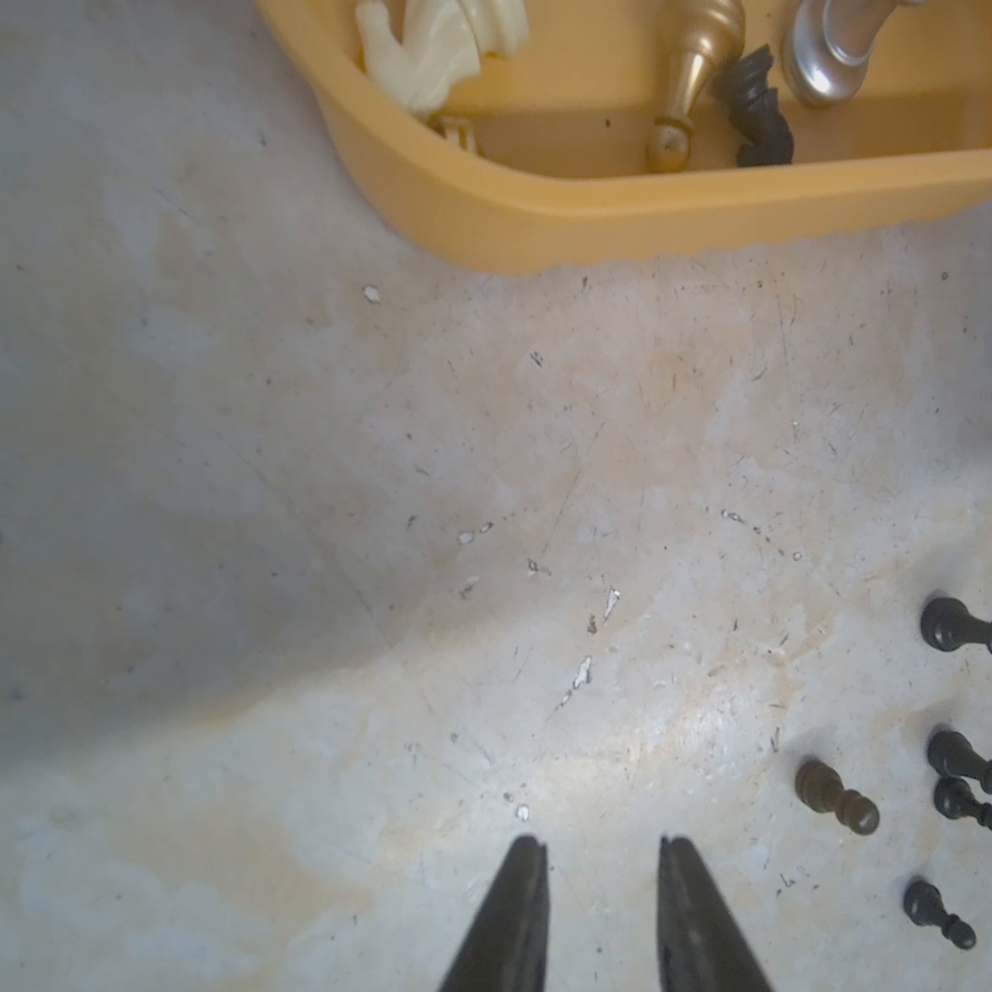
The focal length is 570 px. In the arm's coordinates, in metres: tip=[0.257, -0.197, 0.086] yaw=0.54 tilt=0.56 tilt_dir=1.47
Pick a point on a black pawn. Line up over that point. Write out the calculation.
Black pawn: pixel (924, 901)
Going straight down, the gripper lands at: (493, 706)
Error right in the picture: about 0.165 m
Error up in the picture: about -0.089 m
Picture right, in the arm's axes = (cos(yaw), sin(yaw)) = (cos(0.54), sin(0.54)) = (0.858, 0.514)
Picture up, in the arm's axes = (-sin(yaw), cos(yaw)) = (-0.514, 0.858)
Move = error right * picture right + error up * picture up = 0.165 * (0.858, 0.514) + (-0.089) * (-0.514, 0.858) = (0.187, 0.008) m
Target = tip + move = (0.257, -0.197) + (0.187, 0.008) = (0.444, -0.189) m
Distance to move = sqrt(0.187^2 + 0.008^2) = 0.187 m
Lined up to begin with (within 0.02 m)? 0.187 >= 0.02, so no
